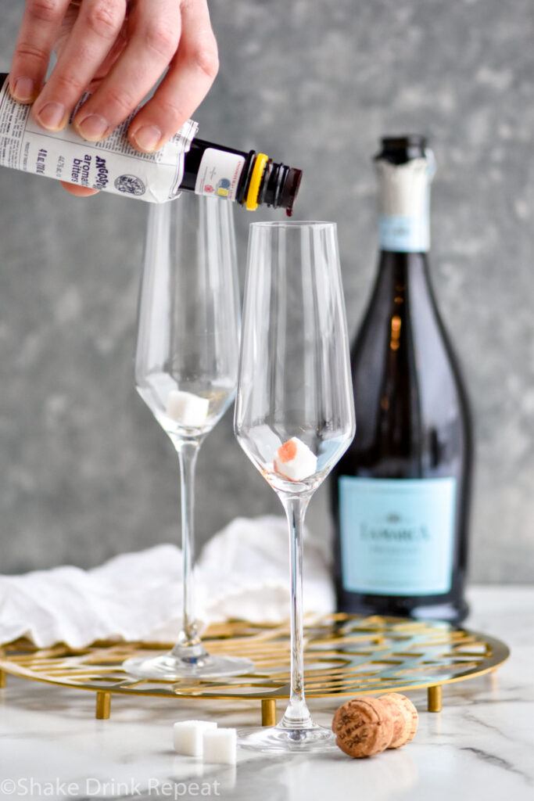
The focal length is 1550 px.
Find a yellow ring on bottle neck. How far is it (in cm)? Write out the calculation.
Pixel: (256, 181)
Edges: (249, 210), (263, 153)
Size in pixels = √((263 − 249)² + (210 − 153)²) = 59 px
True size ≈ 2.9 cm
Distance from the camera = focal length × true size / size in pixels = 1550 × 2.9 / 59 = 76.2 cm
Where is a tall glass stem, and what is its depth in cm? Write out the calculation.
Pixel: (296, 616)
Edges: (295, 496), (296, 728)
Size in pixels = √((296 − 295)² + (728 − 496)²) = 232 px
True size ≈ 10.7 cm
Distance from the camera = focal length × true size / size in pixels = 1550 × 10.7 / 232 = 71.5 cm
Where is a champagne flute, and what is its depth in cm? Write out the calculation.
Pixel: (294, 410)
Edges: (294, 222), (294, 751)
Size in pixels = 751 − 222 = 529 px
True size ≈ 24.0 cm
Distance from the camera = focal length × true size / size in pixels = 1550 × 24.0 / 529 = 70.3 cm
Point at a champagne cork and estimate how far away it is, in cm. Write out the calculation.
Pixel: (374, 724)
Edges: (335, 734), (416, 713)
Size in pixels = √((416 − 335)² + (734 − 713)²) = 84 px
True size ≈ 3.9 cm
Distance from the camera = focal length × true size / size in pixels = 1550 × 3.9 / 84 = 72.0 cm
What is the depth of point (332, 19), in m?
1.129
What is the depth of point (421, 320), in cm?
104.9
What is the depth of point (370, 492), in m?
0.993
